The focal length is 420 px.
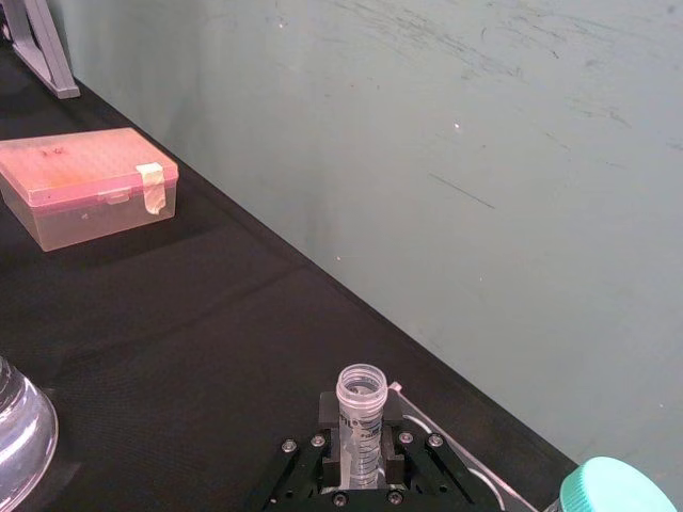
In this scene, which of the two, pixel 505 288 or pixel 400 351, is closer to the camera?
pixel 400 351

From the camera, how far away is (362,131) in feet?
2.40

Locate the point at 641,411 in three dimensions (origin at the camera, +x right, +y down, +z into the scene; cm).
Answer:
(43.8, 22.4, 60.3)

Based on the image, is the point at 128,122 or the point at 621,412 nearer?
the point at 128,122

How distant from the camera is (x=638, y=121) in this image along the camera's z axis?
48.2 cm

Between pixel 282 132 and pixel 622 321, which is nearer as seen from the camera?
pixel 622 321

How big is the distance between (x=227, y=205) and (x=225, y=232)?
0.141 feet

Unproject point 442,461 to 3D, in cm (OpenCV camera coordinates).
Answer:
(3.1, 6.1, 12.4)

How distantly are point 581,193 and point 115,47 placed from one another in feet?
3.95

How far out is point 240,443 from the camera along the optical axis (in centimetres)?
25.1

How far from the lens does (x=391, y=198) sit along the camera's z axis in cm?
74.5

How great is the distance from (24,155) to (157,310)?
0.528 ft

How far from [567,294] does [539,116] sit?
25.7 centimetres

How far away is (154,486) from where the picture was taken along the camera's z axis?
0.22 meters

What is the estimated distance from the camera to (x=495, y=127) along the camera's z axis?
58.8 cm

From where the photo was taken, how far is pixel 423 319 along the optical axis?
80.1 centimetres

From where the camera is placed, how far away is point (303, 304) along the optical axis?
35.3cm

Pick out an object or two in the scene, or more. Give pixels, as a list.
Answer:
- small clear plastic test tube [362, 411]
